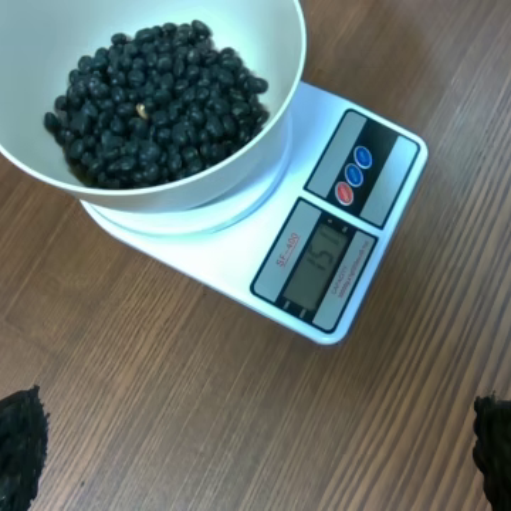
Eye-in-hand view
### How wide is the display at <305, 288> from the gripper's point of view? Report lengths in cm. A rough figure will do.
2 centimeters

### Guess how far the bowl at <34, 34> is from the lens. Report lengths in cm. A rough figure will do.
26 centimeters

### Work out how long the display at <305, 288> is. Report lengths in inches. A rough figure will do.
2 inches

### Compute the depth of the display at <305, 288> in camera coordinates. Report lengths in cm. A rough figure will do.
27 centimeters

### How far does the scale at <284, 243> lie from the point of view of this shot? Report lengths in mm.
279 millimeters

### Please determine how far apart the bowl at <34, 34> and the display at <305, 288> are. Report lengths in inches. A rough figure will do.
8 inches

